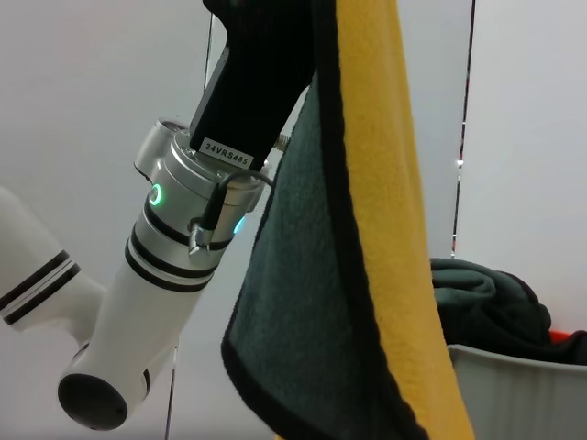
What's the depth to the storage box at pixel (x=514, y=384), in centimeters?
36.8 centimeters

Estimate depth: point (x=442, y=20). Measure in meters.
0.853 meters

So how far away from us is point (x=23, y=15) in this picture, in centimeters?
71.3 centimeters

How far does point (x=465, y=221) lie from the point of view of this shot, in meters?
0.838 meters

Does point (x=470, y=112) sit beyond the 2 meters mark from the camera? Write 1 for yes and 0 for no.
0

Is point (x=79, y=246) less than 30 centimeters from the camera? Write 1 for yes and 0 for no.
0

